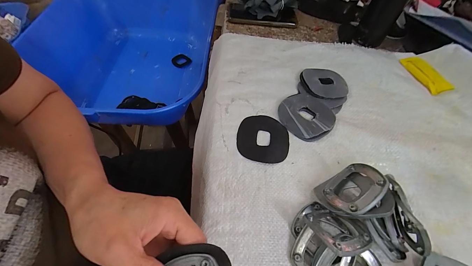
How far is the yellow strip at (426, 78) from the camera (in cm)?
42.7
